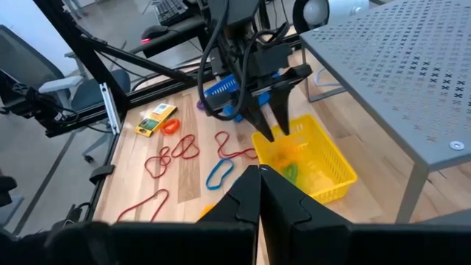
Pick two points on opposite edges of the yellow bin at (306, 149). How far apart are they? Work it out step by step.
Real size ~ 15.3 cm
Opposite edges: (276, 126), (332, 200)
Apparent size = sqrt((332 - 276)**2 + (200 - 126)**2) = 93 px
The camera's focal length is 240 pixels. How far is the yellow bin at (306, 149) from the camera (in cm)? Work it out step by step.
Depth = focal length * real size / apparent size = 240 * 15.3 / 93 = 39.5 cm
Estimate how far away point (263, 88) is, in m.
0.37
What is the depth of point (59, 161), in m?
2.27
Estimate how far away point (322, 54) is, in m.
0.37
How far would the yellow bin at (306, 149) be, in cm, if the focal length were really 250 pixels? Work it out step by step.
Depth = focal length * real size / apparent size = 250 * 15.3 / 93 = 41.1 cm
